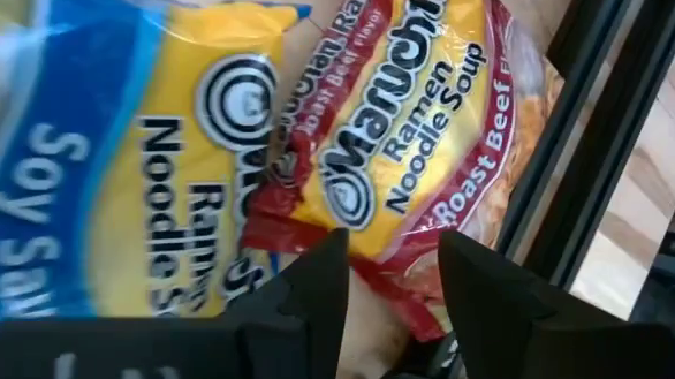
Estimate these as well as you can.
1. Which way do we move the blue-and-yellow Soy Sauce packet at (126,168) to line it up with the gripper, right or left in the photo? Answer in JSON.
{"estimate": "right"}
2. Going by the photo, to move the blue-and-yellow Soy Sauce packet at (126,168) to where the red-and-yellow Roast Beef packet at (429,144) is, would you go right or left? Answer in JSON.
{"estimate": "right"}
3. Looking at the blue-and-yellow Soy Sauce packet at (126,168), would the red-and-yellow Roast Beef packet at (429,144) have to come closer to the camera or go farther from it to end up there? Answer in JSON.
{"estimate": "closer"}
